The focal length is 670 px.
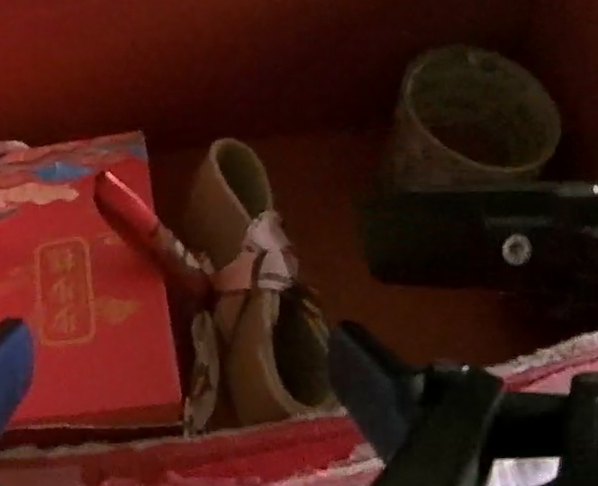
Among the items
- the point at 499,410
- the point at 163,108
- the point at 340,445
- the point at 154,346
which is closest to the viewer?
the point at 499,410

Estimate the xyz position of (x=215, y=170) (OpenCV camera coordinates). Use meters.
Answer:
(-0.036, -0.031, 0.287)

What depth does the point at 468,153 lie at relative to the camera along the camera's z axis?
362mm

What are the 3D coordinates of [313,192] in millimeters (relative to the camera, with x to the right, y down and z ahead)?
(8, -26, 346)

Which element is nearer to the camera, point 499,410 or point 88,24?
point 499,410

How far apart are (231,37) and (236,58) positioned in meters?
0.012

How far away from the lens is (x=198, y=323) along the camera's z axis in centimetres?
27.6

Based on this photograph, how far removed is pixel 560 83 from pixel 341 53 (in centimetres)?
11.4

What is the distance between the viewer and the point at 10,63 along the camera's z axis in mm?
265

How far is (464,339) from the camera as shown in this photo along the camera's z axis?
1.007 ft

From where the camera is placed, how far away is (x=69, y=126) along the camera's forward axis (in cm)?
30.3

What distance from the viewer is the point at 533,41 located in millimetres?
332

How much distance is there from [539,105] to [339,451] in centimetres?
22.9

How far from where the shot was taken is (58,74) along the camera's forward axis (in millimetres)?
279

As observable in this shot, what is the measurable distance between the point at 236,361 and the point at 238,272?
3.6 cm

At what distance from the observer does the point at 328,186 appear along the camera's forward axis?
13.73 inches

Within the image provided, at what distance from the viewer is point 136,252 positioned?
0.262 meters

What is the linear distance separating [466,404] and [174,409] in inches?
6.34

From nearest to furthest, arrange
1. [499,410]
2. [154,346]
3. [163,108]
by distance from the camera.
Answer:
1. [499,410]
2. [154,346]
3. [163,108]

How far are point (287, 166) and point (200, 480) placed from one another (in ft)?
0.710

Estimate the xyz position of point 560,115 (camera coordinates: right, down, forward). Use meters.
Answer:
(0.135, -0.061, 0.321)

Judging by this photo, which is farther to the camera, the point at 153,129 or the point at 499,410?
the point at 153,129
